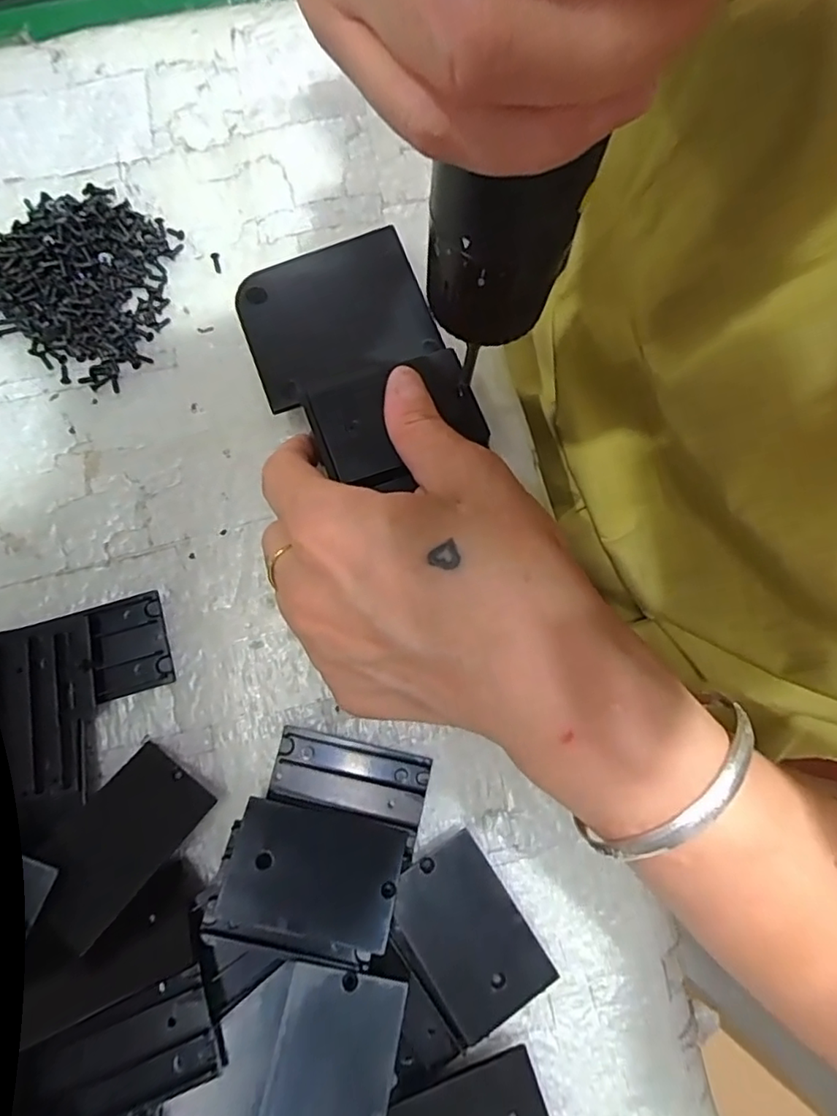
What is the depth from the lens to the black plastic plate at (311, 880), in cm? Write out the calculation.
Edges: (220, 869), (393, 906)
Actual span parallel to the image plane: about 5.9 cm
Span in pixels = sqrt((393 - 220)^2 + (906 - 869)^2) = 177 px
Focal length: about 580 px
Distance from the camera = focal length * actual span / span in pixels = 580 * 5.9 / 177 = 19.3 cm
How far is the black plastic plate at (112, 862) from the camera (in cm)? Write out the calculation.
Edges: (184, 769), (31, 940)
Actual span parallel to the image plane: about 7.6 cm
Span in pixels = sqrt((184 - 31)^2 + (940 - 769)^2) = 229 px
Distance from the camera = focal length * actual span / span in pixels = 580 * 7.6 / 229 = 19.2 cm
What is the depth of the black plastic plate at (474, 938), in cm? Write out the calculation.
Edges: (415, 862), (513, 1015)
Actual span parallel to the image plane: about 6.1 cm
Span in pixels = sqrt((513 - 415)^2 + (1015 - 862)^2) = 182 px
Distance from the camera = focal length * actual span / span in pixels = 580 * 6.1 / 182 = 19.4 cm
